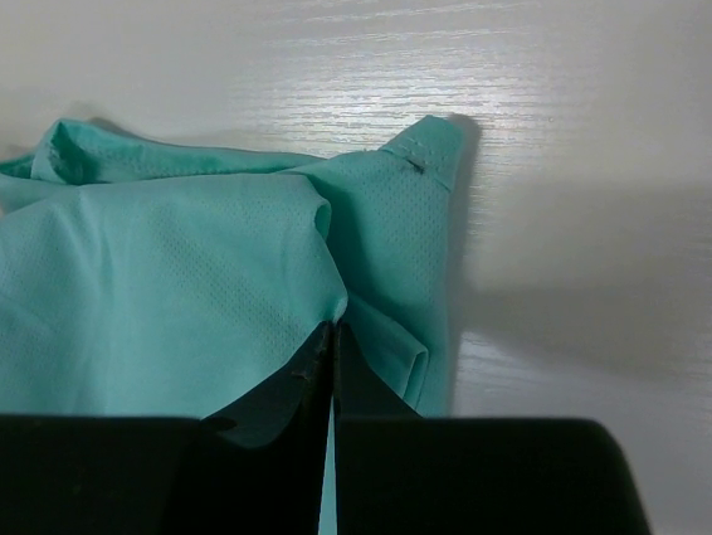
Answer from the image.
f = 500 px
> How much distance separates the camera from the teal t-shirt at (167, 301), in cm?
About 16.8 centimeters.
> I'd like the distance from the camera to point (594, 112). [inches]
About 4.9 inches.
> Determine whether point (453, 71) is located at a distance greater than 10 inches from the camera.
Nope.
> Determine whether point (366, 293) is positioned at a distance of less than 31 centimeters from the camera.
Yep.
